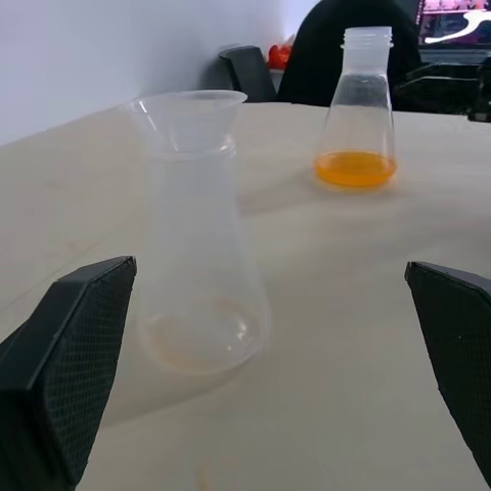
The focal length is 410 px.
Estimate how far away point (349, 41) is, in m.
0.379
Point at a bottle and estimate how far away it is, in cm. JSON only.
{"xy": [357, 147], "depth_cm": 42.2}
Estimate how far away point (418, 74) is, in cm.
33.1
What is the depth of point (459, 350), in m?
0.079
